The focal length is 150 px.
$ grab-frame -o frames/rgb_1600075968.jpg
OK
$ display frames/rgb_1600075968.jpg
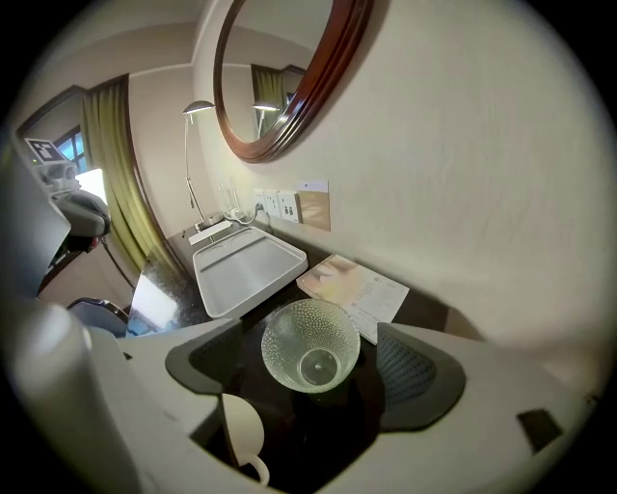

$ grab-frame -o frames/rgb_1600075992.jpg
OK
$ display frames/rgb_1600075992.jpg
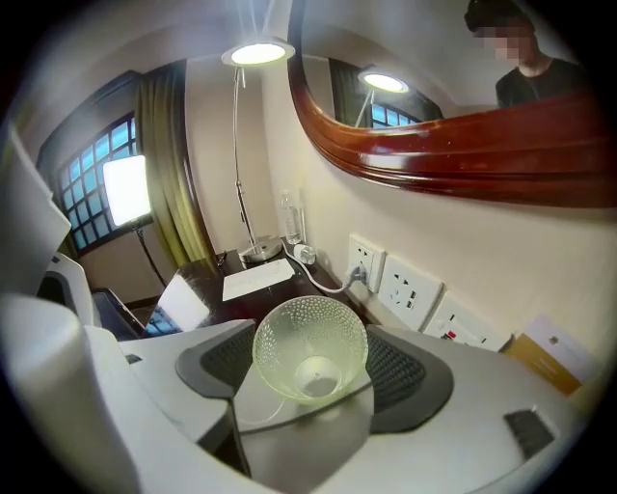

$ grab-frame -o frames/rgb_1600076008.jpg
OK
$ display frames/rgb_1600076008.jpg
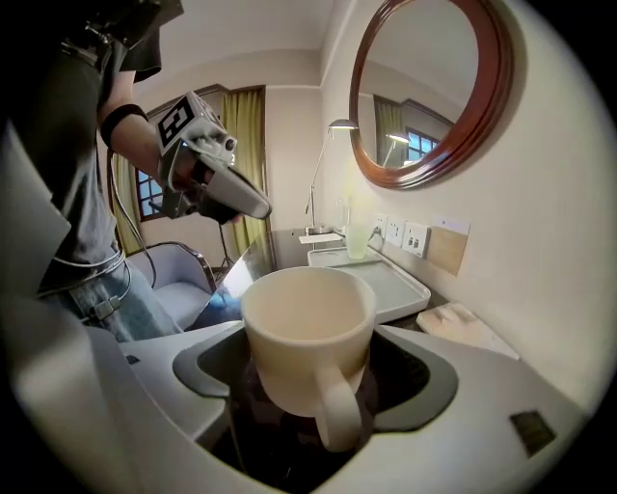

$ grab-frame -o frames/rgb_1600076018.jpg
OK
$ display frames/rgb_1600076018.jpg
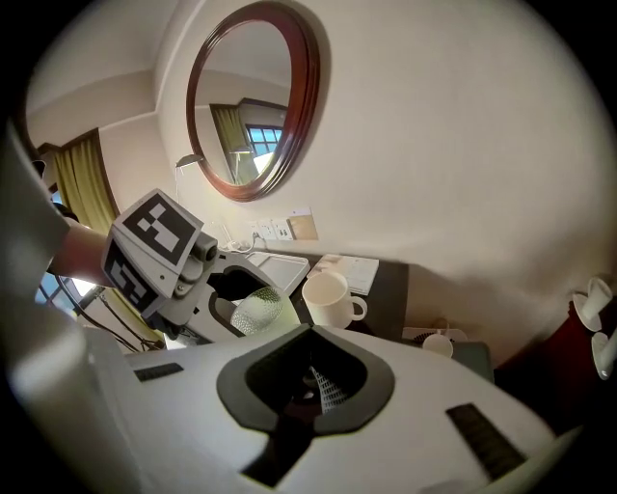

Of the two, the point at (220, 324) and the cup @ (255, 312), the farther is the cup @ (255, 312).
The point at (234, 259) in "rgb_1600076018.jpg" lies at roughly 18.4 centimetres from the camera.
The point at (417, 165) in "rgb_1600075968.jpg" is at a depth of 15.8 centimetres.
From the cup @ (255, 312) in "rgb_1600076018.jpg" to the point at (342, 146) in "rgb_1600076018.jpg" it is 37.2 centimetres.
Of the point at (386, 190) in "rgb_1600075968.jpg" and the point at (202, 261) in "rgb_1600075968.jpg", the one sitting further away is the point at (202, 261) in "rgb_1600075968.jpg".
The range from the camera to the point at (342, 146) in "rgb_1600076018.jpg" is 29.4 centimetres.
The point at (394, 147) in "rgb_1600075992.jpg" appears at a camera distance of 12.5 centimetres.
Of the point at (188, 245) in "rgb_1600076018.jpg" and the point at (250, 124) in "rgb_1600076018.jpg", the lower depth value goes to the point at (188, 245) in "rgb_1600076018.jpg".
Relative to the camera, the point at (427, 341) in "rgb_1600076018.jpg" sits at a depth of 27.0 centimetres.
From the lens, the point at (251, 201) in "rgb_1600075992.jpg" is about 107.3 centimetres away.
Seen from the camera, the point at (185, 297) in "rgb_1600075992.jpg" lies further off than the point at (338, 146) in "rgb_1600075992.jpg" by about 14.3 centimetres.
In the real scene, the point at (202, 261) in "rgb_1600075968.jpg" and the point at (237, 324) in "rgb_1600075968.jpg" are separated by 39.7 centimetres, point to point.
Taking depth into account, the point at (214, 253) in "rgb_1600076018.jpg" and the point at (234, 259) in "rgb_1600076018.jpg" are 4.8 centimetres apart.
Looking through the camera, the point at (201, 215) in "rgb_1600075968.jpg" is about 72.5 centimetres away.
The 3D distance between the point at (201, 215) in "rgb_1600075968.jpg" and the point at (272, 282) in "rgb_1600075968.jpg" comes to 78.1 centimetres.
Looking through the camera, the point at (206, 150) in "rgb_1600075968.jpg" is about 88.7 centimetres away.
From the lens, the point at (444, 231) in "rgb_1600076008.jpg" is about 27.0 centimetres away.
